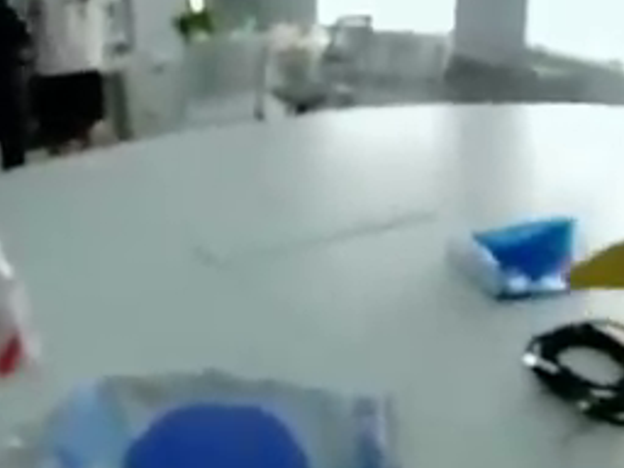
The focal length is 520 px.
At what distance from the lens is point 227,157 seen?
87.2 cm

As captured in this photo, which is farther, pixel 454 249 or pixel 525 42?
pixel 525 42

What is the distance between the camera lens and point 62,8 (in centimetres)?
215.8

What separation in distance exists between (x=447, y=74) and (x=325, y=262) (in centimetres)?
240.4

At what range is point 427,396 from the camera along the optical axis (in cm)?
33.8

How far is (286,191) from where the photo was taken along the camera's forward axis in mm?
707

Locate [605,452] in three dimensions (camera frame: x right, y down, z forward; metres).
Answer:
(0.197, 0.136, 0.280)

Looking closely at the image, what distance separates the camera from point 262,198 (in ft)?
2.246

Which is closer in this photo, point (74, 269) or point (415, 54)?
point (74, 269)

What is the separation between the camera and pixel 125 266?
51.6cm

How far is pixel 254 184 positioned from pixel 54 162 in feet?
1.538

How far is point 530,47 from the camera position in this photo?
8.626ft

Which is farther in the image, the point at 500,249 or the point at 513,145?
the point at 513,145

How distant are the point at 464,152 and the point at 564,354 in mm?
597

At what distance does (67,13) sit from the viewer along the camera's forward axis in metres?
2.181

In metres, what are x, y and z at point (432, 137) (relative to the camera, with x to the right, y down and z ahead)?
(0.239, -0.198, 1.012)

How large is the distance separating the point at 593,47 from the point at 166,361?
2679mm

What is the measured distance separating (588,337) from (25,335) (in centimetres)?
42.1

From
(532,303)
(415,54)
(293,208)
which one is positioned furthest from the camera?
(415,54)

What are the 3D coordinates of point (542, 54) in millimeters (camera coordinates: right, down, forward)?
(1248, -1039, 2557)

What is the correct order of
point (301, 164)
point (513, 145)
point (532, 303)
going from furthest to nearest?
point (513, 145)
point (301, 164)
point (532, 303)

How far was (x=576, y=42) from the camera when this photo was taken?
2.350 metres

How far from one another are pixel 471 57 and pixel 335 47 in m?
0.882
